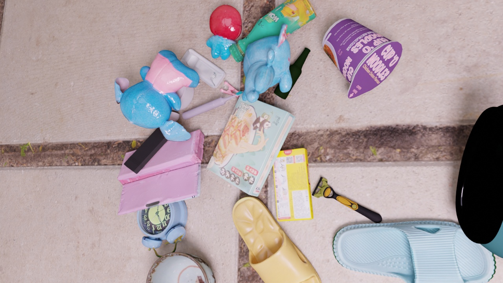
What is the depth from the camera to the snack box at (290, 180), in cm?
77.6
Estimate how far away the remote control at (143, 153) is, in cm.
88.9
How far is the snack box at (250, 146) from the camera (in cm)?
80.5
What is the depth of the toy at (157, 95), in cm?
83.9
